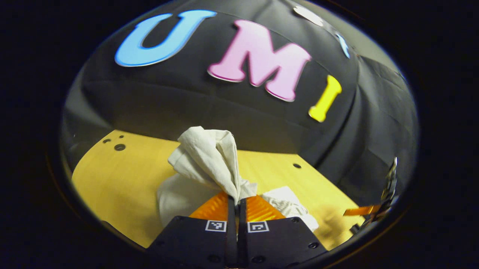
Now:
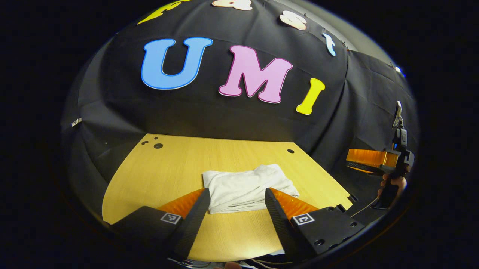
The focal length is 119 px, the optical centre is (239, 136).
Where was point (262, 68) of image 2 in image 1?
[274, 51]
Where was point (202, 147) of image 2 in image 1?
hidden
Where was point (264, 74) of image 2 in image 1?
[276, 58]
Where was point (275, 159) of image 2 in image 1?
[280, 176]
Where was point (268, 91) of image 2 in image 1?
[279, 82]
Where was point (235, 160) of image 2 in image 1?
hidden
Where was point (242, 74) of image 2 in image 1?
[247, 52]
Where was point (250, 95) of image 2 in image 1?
[254, 83]
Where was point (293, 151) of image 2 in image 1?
[300, 166]
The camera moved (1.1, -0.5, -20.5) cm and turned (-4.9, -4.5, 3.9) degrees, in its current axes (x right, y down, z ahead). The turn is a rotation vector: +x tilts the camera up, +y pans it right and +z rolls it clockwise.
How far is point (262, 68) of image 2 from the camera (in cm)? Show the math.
Same point in image 1: (274, 51)
Lens distortion: too large to triangulate
Estimated depth ≈ 45.0 cm
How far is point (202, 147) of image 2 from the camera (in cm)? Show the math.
Same point in image 1: hidden, so can't triangulate
Estimated depth ≈ 62.8 cm
